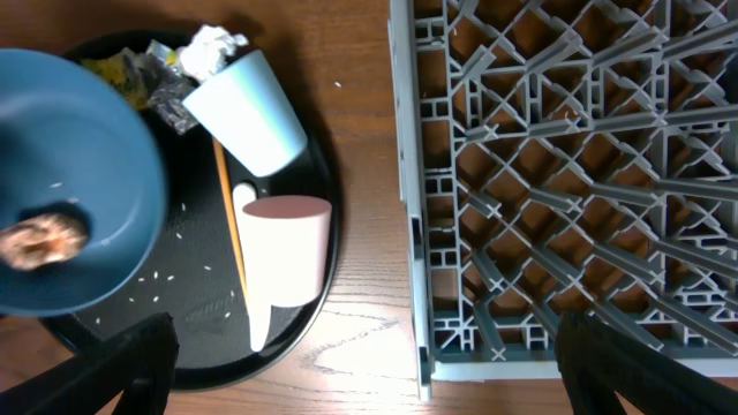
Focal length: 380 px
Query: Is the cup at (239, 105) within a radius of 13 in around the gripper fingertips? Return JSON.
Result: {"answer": true}
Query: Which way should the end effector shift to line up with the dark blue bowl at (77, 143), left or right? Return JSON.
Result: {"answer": "left"}
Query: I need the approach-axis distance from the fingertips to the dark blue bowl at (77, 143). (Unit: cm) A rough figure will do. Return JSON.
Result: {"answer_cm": 28}
